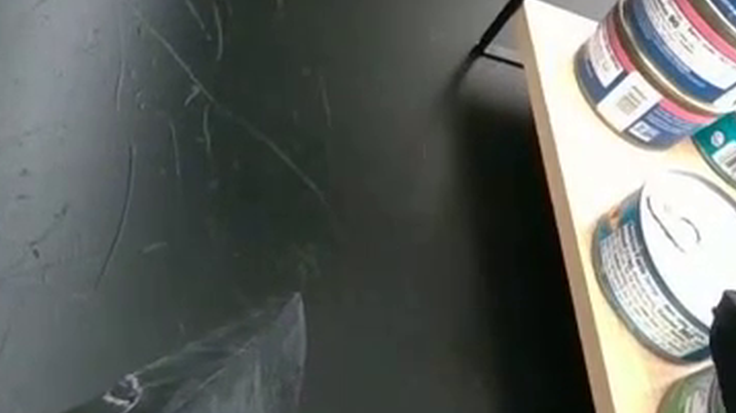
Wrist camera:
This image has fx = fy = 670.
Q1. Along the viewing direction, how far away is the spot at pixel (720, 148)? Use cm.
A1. Estimated at 35.2 cm.

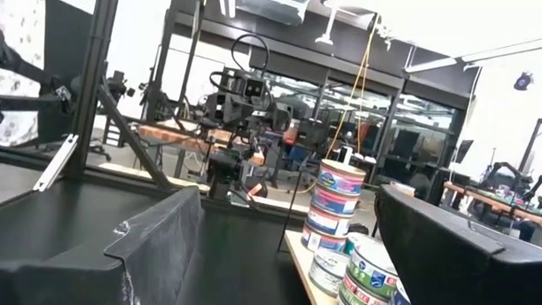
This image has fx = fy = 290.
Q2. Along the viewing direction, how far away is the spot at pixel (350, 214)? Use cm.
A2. Estimated at 52.6 cm.

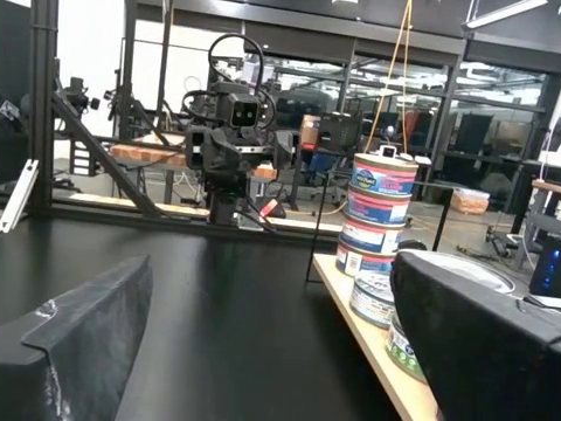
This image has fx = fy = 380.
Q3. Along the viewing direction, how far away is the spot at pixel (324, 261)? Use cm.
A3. Estimated at 58.8 cm.

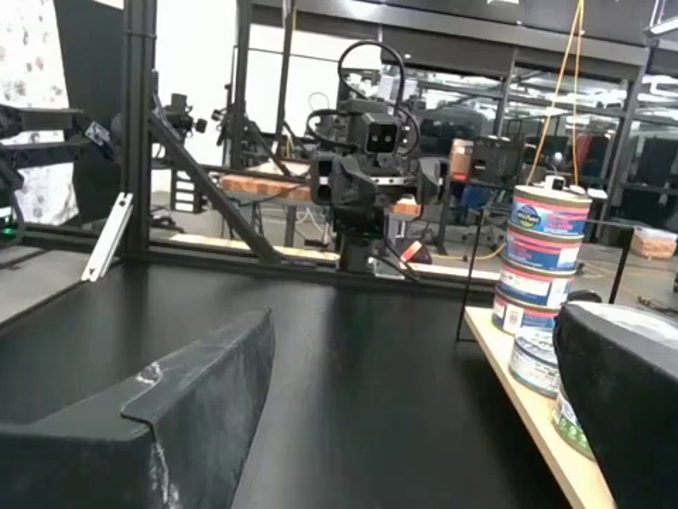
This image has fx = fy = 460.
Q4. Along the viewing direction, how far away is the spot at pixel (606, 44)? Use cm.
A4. Estimated at 370.8 cm.

